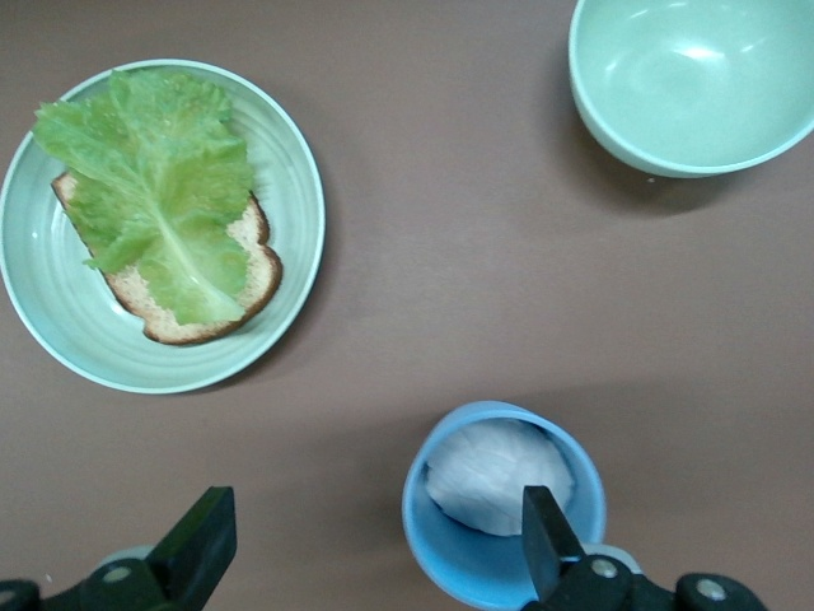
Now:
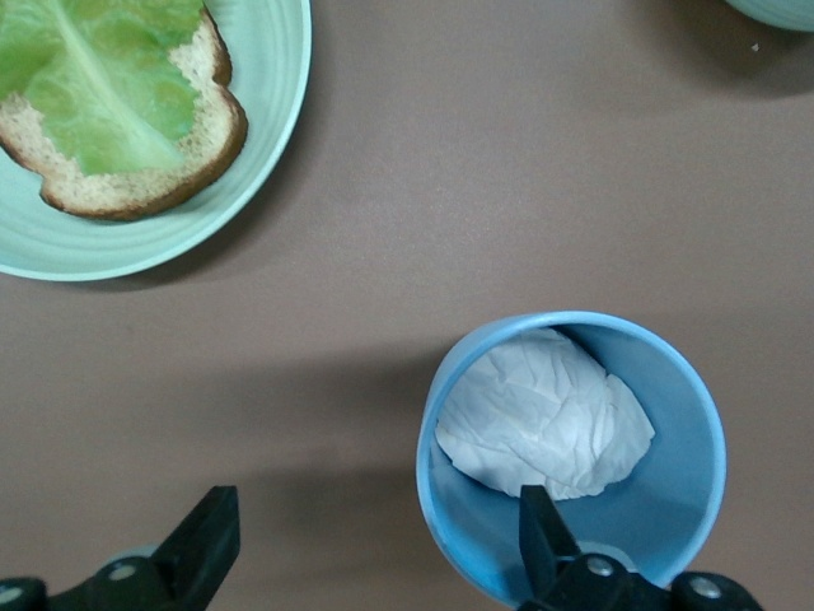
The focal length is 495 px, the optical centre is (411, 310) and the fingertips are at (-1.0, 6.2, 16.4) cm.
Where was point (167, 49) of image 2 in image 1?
[226, 225]
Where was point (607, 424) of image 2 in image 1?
[549, 476]
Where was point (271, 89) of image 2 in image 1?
[298, 241]
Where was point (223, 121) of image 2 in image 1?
[266, 271]
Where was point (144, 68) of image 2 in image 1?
[212, 243]
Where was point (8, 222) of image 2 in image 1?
[119, 350]
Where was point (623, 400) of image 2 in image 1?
[556, 458]
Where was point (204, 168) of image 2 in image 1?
[254, 304]
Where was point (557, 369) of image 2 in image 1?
[512, 438]
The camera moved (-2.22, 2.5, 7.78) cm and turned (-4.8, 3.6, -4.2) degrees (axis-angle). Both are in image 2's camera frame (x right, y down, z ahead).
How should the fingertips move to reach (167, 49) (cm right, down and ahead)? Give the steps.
Match in image 1: (226, 225)
Lens distortion: small
Without the rotation = (226, 225) rotated by (4.8, -3.6, 4.2) degrees = (194, 164)
Disparity in y = 164 - 49 = 115 px
Pixels from centre = 164 - 310 = -146 px
Depth = (focal length * move down - pixels from centre * move ahead) / disparity = (495 * 2.5 - (-146) * 7.78) / 115 = (1237.5 - (-1135.88)) / 115 = 2373.38 / 115 = 20.6 cm
Right of the camera ≈ -10.3 cm
Down from the camera ≈ -11.0 cm
From the fingertips = (right, down, depth) - fingertips = (-10.3, -11.0, 20.6) - (-1.0, 6.2, 16.4) = (-9.3, -17.2, 4.2) cm
If I closed now, would that point be between the fingertips? no
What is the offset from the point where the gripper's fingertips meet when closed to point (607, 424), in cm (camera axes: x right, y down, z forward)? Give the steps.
Match in image 1: (549, 476)
Lens distortion: small
Without the rotation = (549, 476) rotated by (4.8, -3.6, 4.2) degrees = (503, 437)
Disparity in x = 503 - 607 = -104 px
Pixels from centre = 503 - 411 = 92 px
Depth = (focal length * move right - pixels from centre * move ahead) / disparity = (495 * (-2.22) - 92 * 7.78) / (-104) = (-1098.9 - 715.76) / (-104) = -1814.66 / (-104) = 17.4 cm
Right of the camera = (x - centre x) * depth / focal length = (607 - 411) * 17.4 / 495 = 6.9 cm
Down from the camera = (y - centre y) * depth / focal length = (424 - 310) * 17.4 / 495 = 4.0 cm
From the fingertips = (right, down, depth) - fingertips = (6.9, 4.0, 17.4) - (-1.0, 6.2, 16.4) = (7.9, -2.2, 1.0) cm
If I closed now, would that point be between the fingertips? no
